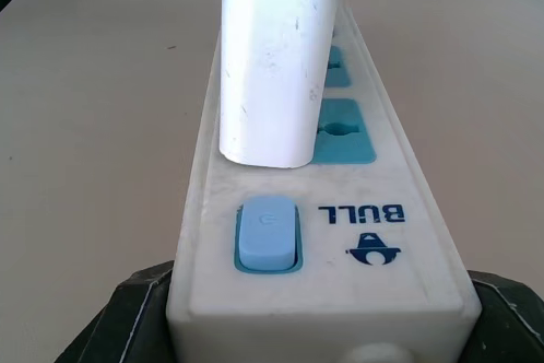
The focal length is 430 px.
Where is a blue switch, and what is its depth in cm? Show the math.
Location: (267, 221)
Edge pixels: (238, 233), (295, 233)
Apparent size = 295 − 238 = 57 px
Actual size ≈ 1.1 cm
Depth = focal length × actual size / apparent size = 430 × 1.1 / 57 = 8.3 cm
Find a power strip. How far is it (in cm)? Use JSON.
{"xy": [374, 290], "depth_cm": 7.6}
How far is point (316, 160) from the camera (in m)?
0.100
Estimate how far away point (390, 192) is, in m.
0.093
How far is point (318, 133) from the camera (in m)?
0.108
